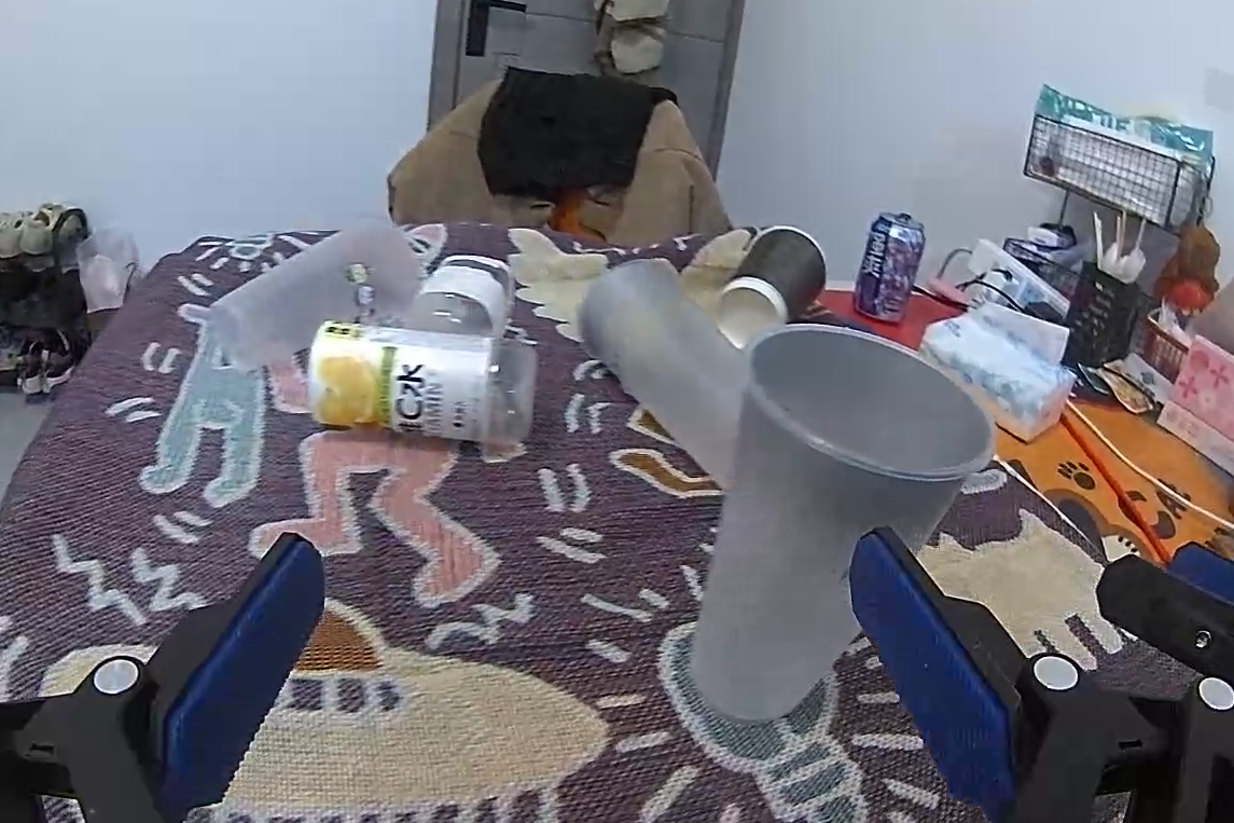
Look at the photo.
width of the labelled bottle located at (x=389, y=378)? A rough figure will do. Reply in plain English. Close to 6 cm.
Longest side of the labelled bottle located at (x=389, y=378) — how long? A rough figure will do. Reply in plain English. around 13 cm
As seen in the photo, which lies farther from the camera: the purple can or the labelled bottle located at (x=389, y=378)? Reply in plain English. The purple can is farther.
